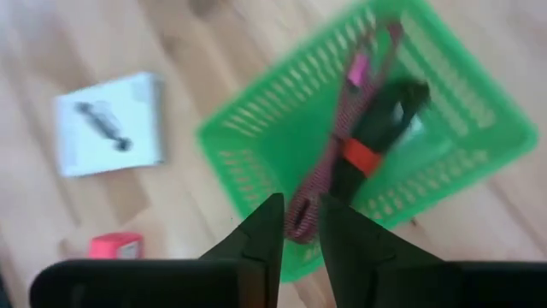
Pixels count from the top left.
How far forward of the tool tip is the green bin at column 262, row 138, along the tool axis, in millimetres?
119 millimetres

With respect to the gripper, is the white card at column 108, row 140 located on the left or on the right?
left

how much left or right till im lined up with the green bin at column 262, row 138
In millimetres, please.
left: 20 millimetres

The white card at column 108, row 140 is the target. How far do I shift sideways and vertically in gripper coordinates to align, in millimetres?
left: 169 millimetres, down: 23 millimetres

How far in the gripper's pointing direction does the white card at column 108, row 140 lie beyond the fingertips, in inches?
6.1 inches

